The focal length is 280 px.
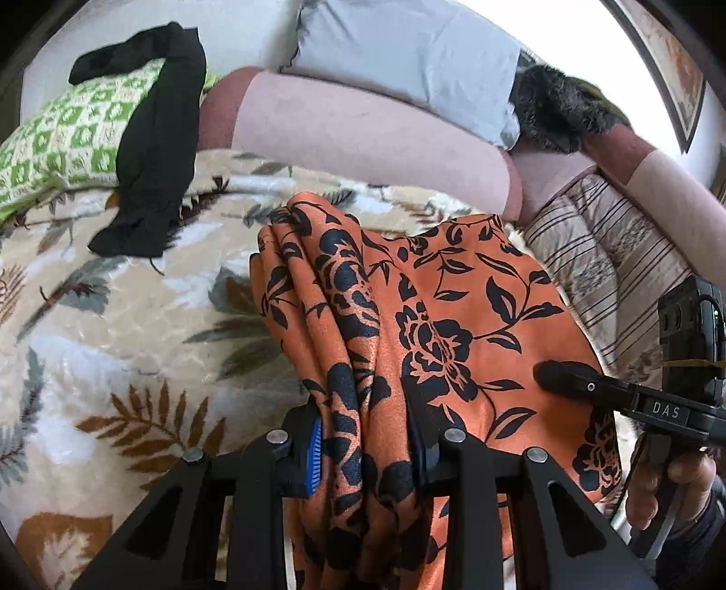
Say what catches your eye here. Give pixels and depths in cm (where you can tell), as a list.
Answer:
- leaf-patterned blanket (114, 317)
- striped pillow (604, 254)
- pink bolster (363, 135): 44.9 cm
- black garment (154, 135): 24.4 cm
- grey pillow (409, 50)

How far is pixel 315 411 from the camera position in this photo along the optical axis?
0.096 m

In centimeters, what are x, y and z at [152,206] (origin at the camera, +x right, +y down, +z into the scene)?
(-27.1, -13.7, 26.6)

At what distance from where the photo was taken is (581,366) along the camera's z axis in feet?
0.444

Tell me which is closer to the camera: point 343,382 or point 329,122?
point 343,382

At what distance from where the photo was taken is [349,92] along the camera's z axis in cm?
44.0

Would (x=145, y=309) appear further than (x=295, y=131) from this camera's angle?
No

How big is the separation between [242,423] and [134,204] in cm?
30.9

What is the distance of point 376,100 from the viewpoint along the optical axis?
46.1 cm

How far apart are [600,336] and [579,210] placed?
0.334m

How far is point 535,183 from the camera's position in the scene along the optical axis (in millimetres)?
629

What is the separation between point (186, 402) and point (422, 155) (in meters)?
0.566

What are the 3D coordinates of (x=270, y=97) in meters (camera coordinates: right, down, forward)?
(-0.166, -0.393, 0.377)

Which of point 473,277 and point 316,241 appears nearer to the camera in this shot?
point 316,241

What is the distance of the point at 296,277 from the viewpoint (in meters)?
0.121

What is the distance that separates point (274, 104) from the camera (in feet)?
1.251

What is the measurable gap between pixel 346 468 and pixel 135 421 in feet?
0.620

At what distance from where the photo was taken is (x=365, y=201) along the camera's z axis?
0.449 meters
